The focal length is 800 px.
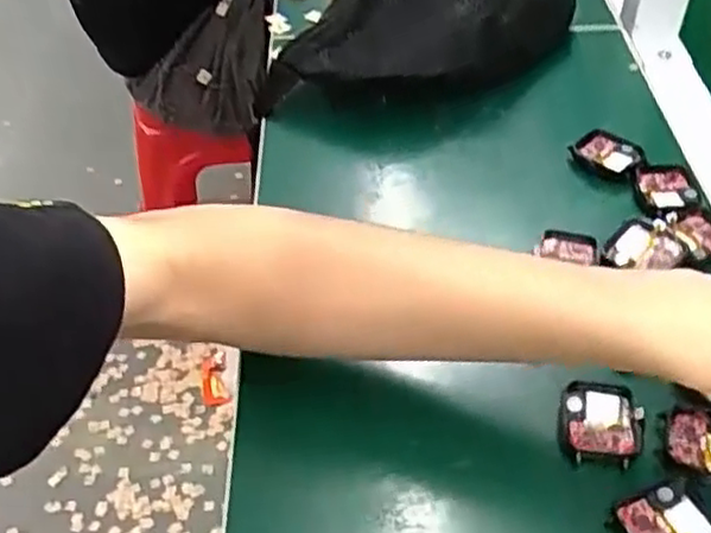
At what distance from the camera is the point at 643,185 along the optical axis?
1.710ft

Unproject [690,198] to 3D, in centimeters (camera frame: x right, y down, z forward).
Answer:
(21.3, -4.3, 51.4)

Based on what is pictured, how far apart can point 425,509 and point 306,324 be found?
10.2cm

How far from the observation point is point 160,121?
1228 millimetres

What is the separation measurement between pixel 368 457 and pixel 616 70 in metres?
0.393

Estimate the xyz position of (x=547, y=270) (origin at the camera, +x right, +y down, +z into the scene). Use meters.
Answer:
(0.084, 0.002, 0.351)

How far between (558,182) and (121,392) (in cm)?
99.4

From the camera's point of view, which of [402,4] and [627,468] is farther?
[402,4]

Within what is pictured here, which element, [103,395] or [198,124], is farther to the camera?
[103,395]

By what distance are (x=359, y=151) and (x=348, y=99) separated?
0.039 meters

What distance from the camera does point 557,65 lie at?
629 millimetres

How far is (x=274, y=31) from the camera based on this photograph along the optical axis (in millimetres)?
729

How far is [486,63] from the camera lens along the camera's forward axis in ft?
1.962

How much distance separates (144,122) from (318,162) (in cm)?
73.9

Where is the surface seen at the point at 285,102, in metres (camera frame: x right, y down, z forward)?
(-0.054, -0.126, 0.616)

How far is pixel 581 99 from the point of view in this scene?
0.591 m

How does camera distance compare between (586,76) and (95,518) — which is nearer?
(586,76)

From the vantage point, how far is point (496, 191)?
56.2cm

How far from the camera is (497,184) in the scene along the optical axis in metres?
0.566

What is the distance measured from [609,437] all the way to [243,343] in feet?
0.608

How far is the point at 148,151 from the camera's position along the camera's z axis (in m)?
1.339

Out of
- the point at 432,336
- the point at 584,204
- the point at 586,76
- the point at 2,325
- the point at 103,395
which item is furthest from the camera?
the point at 103,395

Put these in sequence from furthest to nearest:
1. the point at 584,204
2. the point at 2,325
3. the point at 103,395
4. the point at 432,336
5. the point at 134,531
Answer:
the point at 103,395
the point at 134,531
the point at 584,204
the point at 432,336
the point at 2,325
